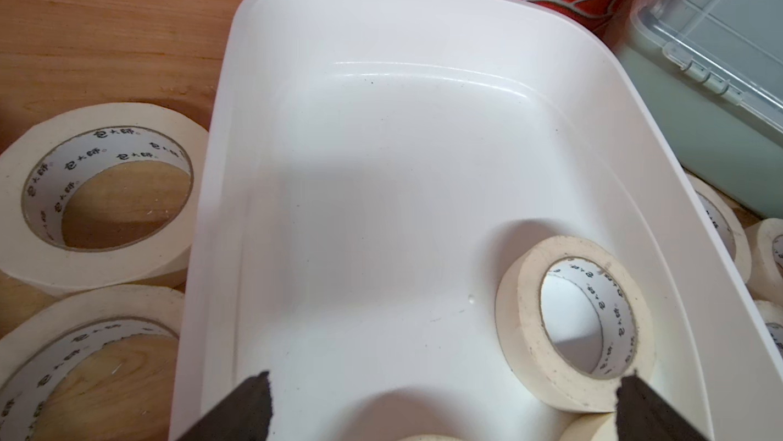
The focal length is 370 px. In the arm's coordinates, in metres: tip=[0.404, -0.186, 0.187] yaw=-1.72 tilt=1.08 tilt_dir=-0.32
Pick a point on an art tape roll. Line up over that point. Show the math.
Art tape roll: at (97, 137)
Where the gripper would land: (358, 424)
Error right in the image ≈ -0.183 m
Error up in the image ≈ 0.142 m
Image right, in the arm's axes = (cos(yaw), sin(yaw)) = (cos(-1.72), sin(-1.72)) = (-0.149, -0.989)
Image up, in the arm's axes = (-sin(yaw), cos(yaw)) = (0.989, -0.149)
Move = error right × image right + error up × image up = -0.183 × (-0.149, -0.989) + 0.142 × (0.989, -0.149) = (0.168, 0.160) m
Target = tip + move = (0.404, -0.186) + (0.168, 0.160) = (0.572, -0.026) m
Length of the move = √(0.168² + 0.160²) = 0.232 m
Already lined up (within 0.02 m)? 0.232 ≥ 0.02, so no
